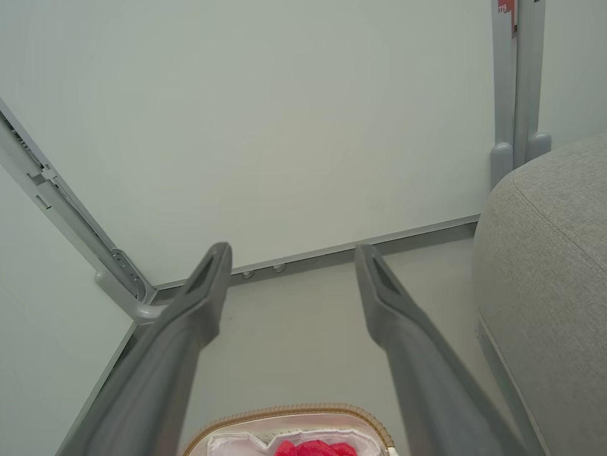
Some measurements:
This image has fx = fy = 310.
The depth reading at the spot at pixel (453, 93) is 54.7 cm.
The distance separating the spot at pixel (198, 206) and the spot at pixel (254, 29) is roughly 37.8 cm.
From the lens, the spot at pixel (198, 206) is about 69.5 cm away.
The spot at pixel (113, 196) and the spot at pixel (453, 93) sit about 73.4 cm from each other.
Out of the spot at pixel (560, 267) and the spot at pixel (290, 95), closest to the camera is the spot at pixel (560, 267).
